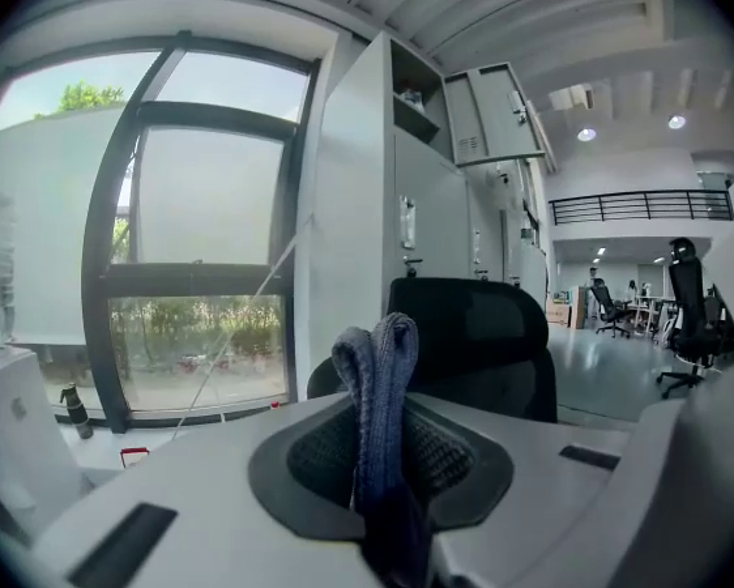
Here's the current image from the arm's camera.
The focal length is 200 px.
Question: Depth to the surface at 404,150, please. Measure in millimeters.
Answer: I'd estimate 384 mm.

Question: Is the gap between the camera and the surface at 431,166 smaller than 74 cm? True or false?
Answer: true

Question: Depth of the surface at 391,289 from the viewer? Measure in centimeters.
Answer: 30.2 cm.

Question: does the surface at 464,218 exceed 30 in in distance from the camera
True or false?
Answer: false

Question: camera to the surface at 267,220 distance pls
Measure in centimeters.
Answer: 95.3 cm.

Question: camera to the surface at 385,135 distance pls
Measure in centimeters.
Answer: About 35.5 cm from the camera.

